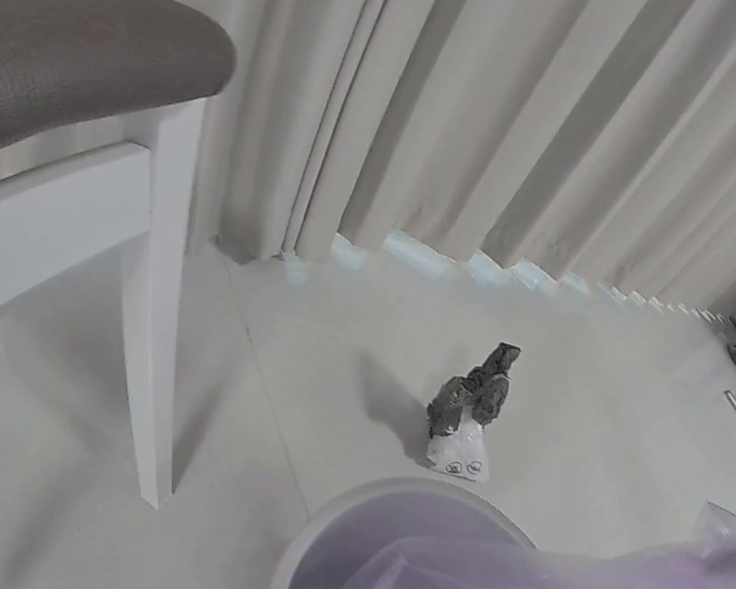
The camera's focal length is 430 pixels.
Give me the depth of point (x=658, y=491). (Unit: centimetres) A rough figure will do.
About 78 centimetres from the camera.
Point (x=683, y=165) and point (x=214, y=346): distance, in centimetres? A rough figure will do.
Looks like 131 centimetres.
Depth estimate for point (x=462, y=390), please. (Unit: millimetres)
Approximately 569 millimetres.
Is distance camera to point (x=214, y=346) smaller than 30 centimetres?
No.
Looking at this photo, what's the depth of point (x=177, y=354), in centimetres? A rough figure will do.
Approximately 57 centimetres.
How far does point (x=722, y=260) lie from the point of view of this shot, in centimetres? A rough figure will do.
About 168 centimetres from the camera.
